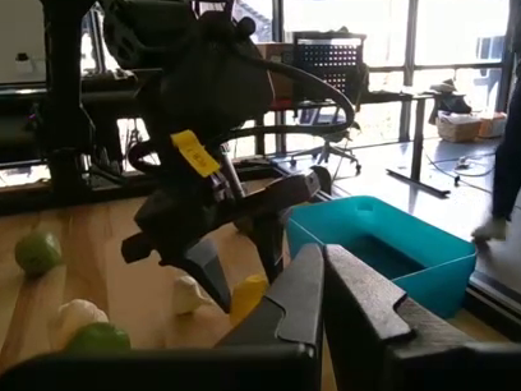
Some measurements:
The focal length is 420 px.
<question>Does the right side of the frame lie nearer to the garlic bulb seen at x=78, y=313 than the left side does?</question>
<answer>No.</answer>
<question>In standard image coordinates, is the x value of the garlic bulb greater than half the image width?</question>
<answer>No.</answer>
